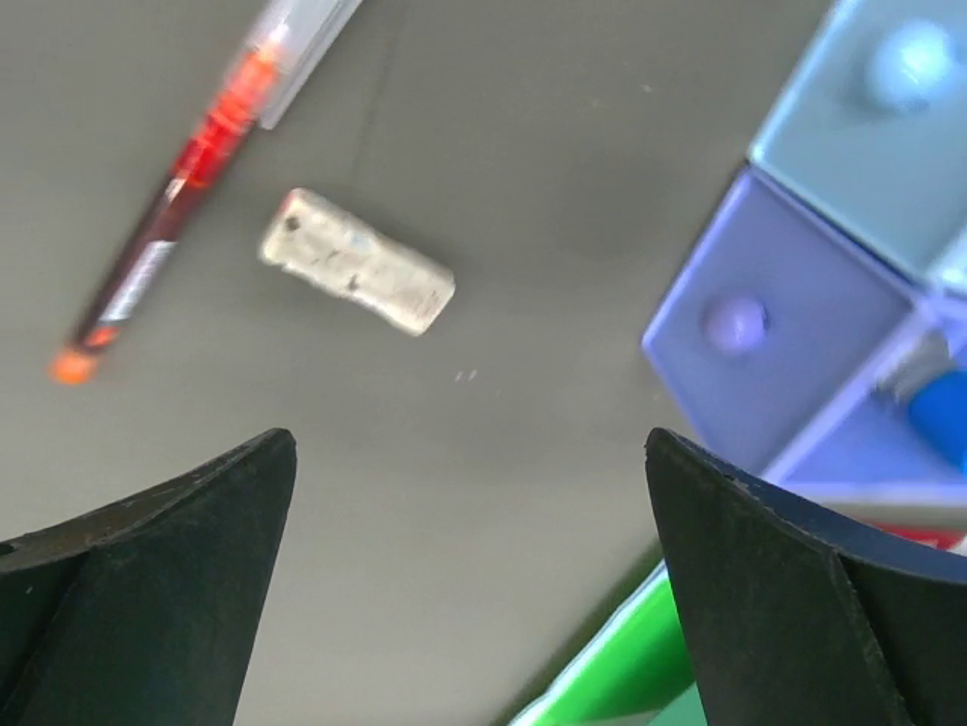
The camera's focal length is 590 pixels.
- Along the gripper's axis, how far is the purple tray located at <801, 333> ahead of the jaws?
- 31 mm
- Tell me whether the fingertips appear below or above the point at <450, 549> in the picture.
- above
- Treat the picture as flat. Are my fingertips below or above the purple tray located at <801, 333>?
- below
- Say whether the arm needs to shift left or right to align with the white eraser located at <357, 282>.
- left
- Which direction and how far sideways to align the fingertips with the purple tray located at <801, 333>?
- right 91 mm
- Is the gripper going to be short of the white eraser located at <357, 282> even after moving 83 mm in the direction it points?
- no
